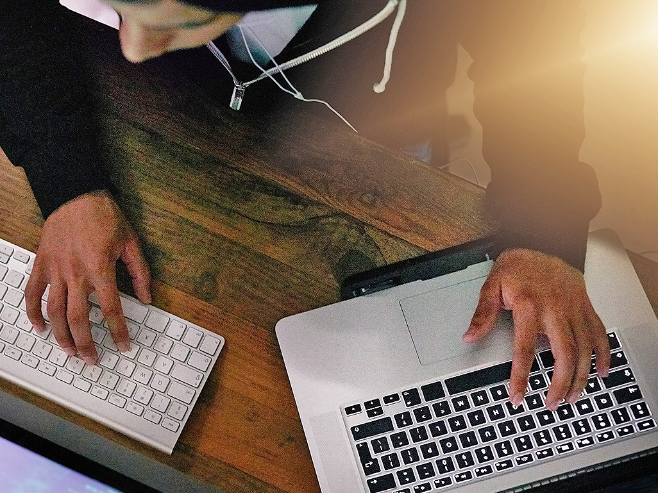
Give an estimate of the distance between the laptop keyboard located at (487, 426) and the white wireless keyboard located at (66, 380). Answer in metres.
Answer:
Somewhere around 0.398 metres.
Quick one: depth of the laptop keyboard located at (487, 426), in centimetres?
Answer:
The depth is 72.8 centimetres.
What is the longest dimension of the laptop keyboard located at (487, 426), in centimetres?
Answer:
I make the laptop keyboard located at (487, 426) about 26.5 centimetres.
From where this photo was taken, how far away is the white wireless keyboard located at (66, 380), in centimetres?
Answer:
Somewhere near 76.4 centimetres.
